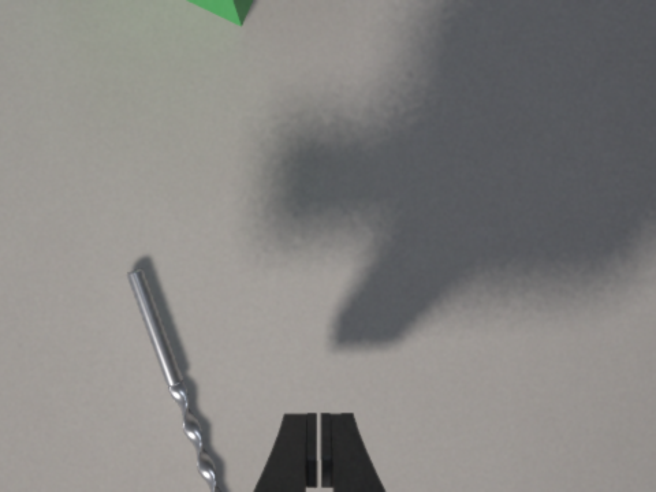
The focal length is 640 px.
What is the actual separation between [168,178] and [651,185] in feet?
0.329

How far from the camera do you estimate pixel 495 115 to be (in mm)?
133

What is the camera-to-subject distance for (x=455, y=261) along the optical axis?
0.447ft

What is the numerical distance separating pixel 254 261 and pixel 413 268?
3.3cm

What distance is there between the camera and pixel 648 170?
13.6 centimetres

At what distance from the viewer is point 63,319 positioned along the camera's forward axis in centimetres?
13.3

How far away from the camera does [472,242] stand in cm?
13.6

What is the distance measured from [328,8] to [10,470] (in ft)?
0.386

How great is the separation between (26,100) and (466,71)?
8.9 centimetres

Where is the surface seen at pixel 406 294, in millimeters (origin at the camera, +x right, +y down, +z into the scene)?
(17, 10, 136)

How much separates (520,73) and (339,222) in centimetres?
4.8

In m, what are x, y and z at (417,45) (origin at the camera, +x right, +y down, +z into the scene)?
(0.018, -0.040, 0.131)

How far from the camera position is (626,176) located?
0.136m

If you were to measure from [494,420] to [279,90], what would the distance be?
3.30 inches

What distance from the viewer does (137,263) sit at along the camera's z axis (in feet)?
0.434

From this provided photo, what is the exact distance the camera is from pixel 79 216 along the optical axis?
130 mm

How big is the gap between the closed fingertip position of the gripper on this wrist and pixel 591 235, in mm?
69

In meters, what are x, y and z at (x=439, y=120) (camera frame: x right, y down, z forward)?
(0.023, -0.026, 0.133)

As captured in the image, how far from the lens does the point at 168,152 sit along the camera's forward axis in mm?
130
